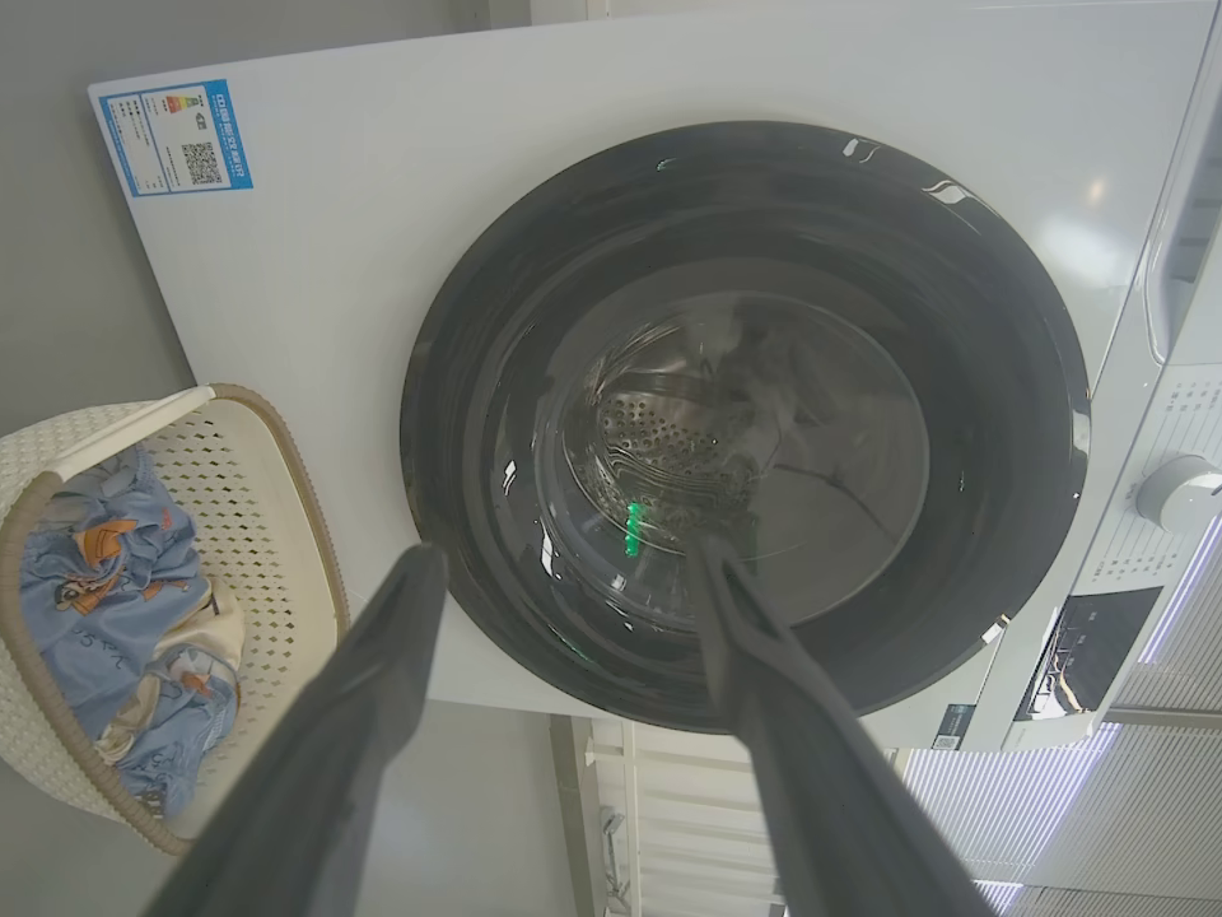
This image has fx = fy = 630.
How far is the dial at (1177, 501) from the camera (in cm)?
42.5
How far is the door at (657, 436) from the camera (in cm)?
42.6
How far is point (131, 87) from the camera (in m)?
0.407
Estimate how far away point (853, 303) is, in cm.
40.3
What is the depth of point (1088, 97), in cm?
32.6
